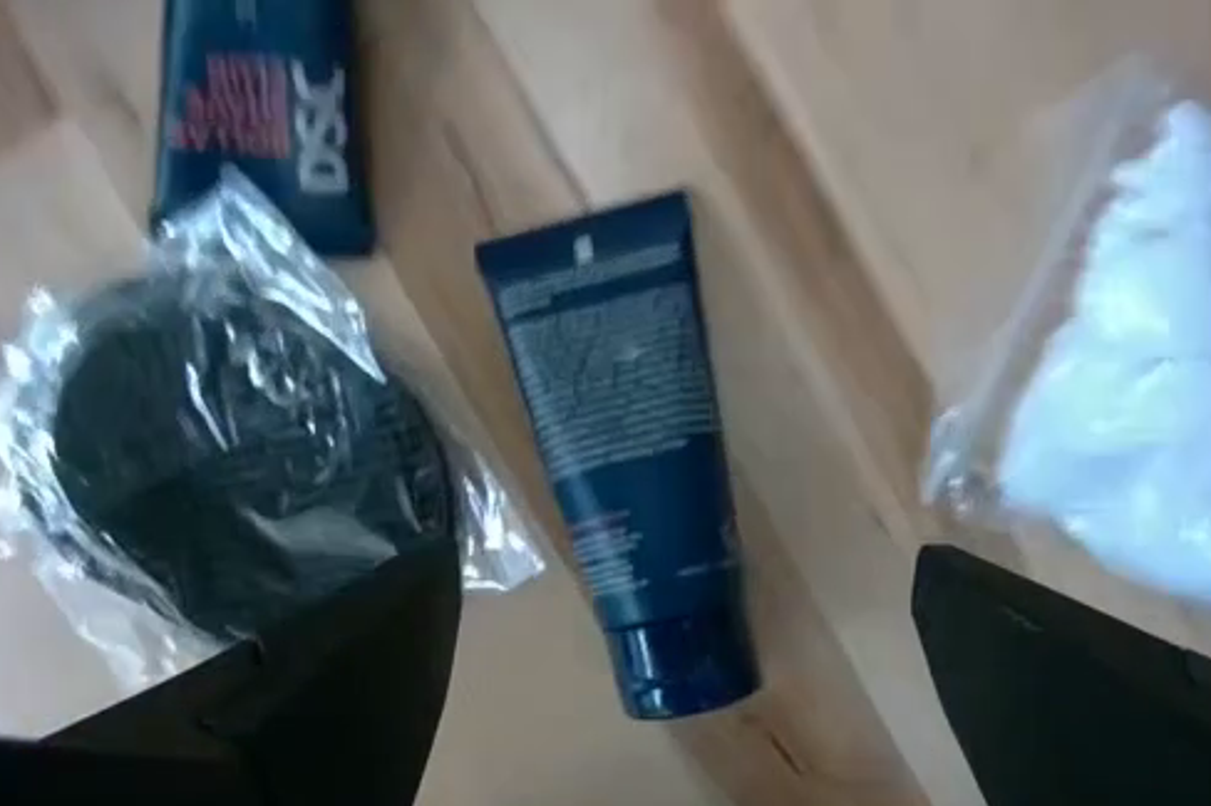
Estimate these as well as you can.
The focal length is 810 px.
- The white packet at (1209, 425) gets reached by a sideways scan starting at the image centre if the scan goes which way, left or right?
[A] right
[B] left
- A
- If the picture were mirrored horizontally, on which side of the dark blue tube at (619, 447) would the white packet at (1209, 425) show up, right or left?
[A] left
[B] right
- A
